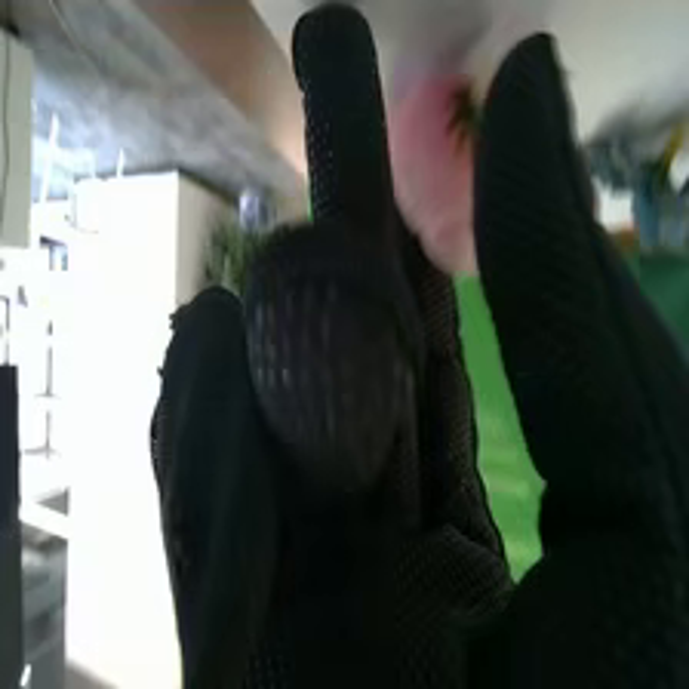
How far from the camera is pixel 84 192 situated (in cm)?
271.3

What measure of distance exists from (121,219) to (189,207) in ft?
1.801

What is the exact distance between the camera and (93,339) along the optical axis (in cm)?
266.7

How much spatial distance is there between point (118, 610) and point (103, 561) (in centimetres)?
24.2

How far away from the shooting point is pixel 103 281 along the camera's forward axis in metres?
2.658

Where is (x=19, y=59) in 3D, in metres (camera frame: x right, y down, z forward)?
(-1.597, -0.773, 1.683)

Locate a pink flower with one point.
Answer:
(432, 161)

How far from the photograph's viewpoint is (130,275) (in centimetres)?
260.5

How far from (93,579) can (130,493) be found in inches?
19.22

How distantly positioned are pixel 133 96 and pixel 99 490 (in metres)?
1.736

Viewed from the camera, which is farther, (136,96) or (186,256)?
(186,256)

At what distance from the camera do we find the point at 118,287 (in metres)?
2.627

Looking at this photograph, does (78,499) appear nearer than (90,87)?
No

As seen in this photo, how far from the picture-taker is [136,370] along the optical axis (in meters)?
2.574

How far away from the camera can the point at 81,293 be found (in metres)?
2.701

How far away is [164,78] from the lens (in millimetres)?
1699

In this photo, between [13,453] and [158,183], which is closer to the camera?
[13,453]

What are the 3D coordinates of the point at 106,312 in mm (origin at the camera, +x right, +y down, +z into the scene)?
(-1861, -131, 2648)
